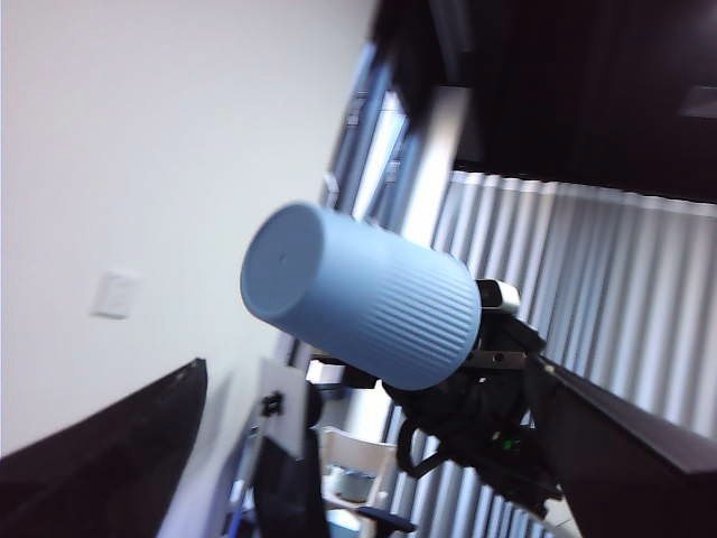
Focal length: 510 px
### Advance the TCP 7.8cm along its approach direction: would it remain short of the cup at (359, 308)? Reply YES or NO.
YES.

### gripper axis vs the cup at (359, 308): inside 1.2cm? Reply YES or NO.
NO.

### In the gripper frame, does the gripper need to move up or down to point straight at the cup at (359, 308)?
Down.

